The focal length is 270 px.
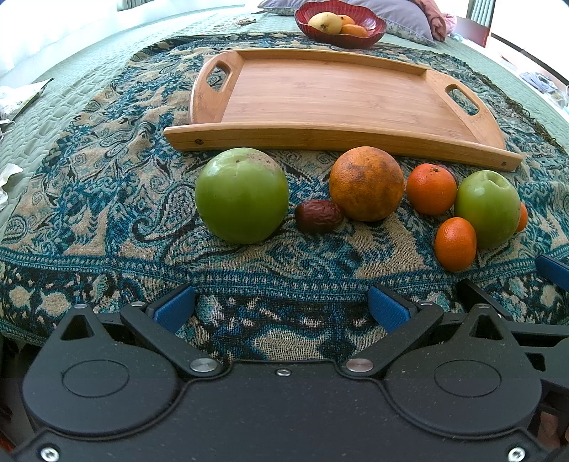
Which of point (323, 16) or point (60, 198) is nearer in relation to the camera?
point (60, 198)

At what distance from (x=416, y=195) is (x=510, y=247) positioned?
10.3 centimetres

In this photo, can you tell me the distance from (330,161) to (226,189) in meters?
0.11

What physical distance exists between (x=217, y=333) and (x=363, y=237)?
4.28 inches

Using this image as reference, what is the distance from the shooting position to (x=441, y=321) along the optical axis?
81mm

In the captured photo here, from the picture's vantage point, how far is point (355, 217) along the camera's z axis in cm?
17.0

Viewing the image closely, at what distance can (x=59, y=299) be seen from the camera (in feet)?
0.44

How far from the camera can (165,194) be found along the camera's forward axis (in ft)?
0.62

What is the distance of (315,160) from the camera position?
21.6 centimetres

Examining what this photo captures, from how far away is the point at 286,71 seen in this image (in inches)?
12.82

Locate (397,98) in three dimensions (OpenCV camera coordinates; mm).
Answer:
(148, -162, 292)

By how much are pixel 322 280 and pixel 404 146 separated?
0.15 meters

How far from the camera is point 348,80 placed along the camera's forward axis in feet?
1.03

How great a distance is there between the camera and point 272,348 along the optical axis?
12.4 centimetres

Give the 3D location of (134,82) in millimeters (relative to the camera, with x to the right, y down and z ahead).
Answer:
(-253, -241, 355)

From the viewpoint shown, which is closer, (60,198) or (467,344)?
(467,344)

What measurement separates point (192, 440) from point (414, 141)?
0.807 feet

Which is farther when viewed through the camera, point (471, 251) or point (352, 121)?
point (352, 121)

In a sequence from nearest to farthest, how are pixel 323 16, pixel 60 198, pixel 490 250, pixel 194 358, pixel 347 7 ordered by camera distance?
1. pixel 194 358
2. pixel 490 250
3. pixel 60 198
4. pixel 323 16
5. pixel 347 7

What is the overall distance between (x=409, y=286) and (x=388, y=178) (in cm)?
6.8

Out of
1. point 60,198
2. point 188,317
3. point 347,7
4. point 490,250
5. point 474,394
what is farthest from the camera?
point 347,7

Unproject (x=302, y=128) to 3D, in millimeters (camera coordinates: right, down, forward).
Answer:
(16, -77, 204)

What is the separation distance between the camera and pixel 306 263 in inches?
6.14
